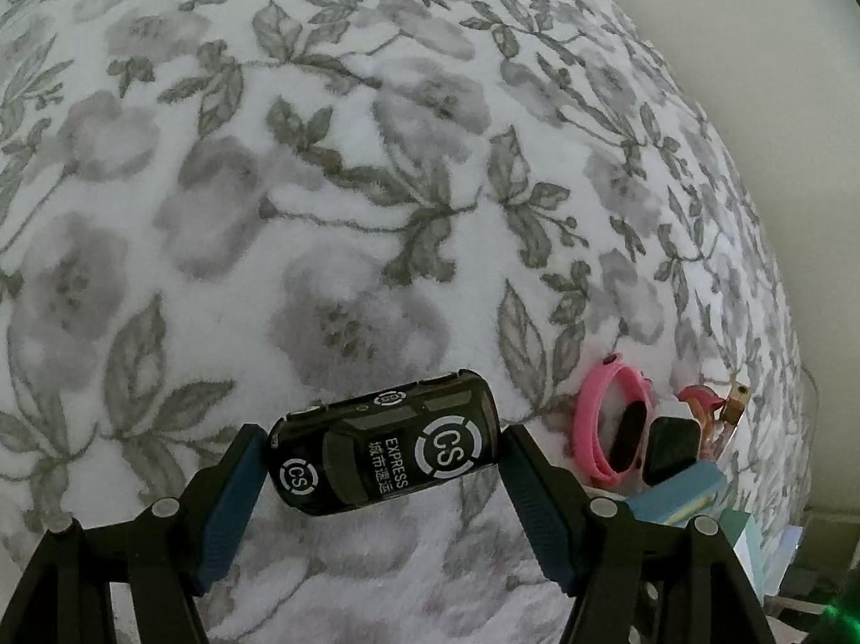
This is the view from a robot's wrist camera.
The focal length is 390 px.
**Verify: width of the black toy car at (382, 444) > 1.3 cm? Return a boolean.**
True

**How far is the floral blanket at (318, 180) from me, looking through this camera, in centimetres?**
15.5 cm

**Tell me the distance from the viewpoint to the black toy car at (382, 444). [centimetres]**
9.9 cm

